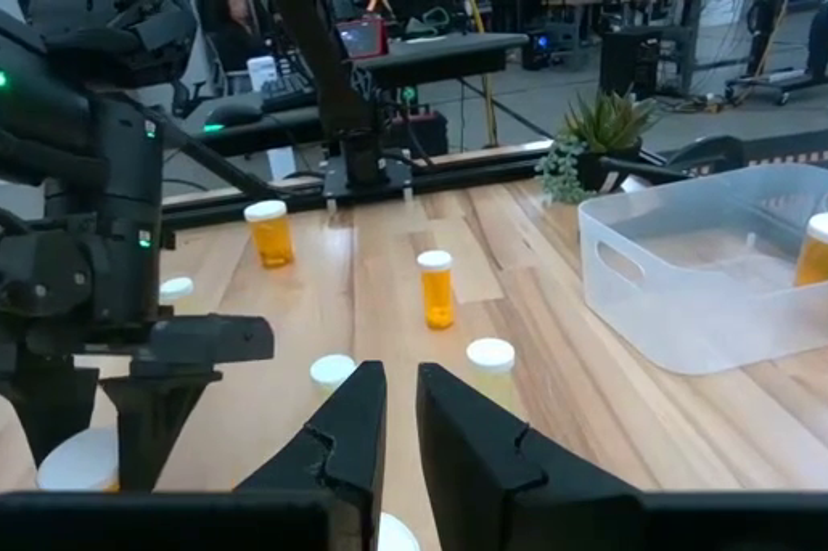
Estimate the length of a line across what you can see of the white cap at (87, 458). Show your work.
True span ≈ 3.6 cm
Endpoints: (44, 461), (118, 457)
Span in the image = √((118 - 44)² + (461 - 457)²) = 74 px
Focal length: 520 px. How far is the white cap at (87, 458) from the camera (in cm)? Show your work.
Depth = focal length · true span / span in the image = 520 · 3.6 / 74 = 25.3 cm
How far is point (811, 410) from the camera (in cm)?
30.0
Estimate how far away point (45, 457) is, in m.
0.27
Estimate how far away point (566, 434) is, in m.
0.31
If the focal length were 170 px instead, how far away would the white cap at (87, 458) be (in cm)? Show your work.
Depth = focal length · true span / span in the image = 170 · 3.6 / 74 = 8.3 cm
